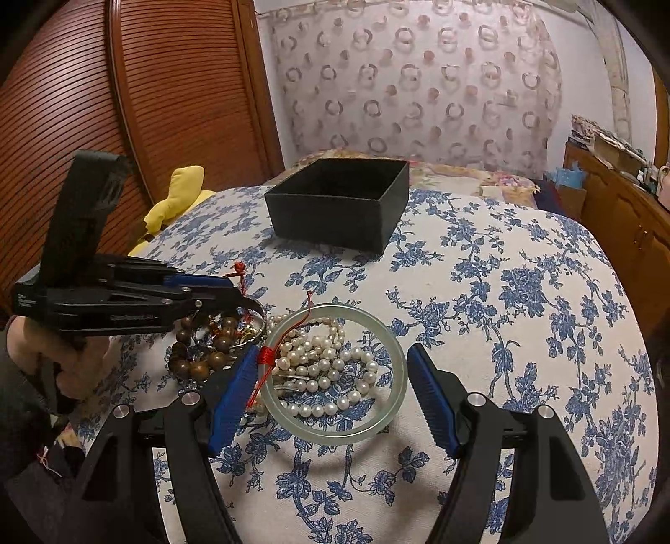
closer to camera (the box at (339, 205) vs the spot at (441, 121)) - The box at (339, 205)
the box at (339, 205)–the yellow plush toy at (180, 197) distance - 59.4 cm
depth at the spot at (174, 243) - 34.0 cm
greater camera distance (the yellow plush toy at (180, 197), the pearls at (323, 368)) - The yellow plush toy
